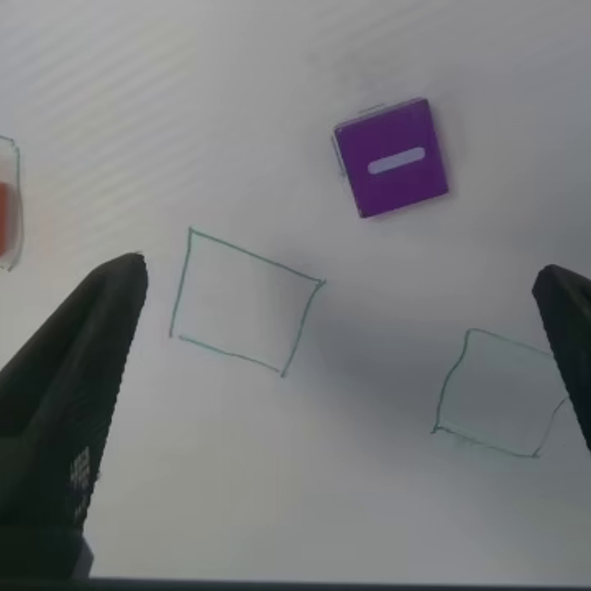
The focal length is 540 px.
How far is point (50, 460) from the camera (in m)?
0.079
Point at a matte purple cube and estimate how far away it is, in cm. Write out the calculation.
Pixel: (388, 140)
Edge pixels: (347, 173), (438, 144)
Size in pixels = √((438 - 347)² + (173 - 144)²) = 96 px
True size ≈ 2.9 cm
Distance from the camera = focal length · true size / size in pixels = 540 · 2.9 / 96 = 16.3 cm
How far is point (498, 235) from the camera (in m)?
0.188
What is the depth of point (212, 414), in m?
0.226
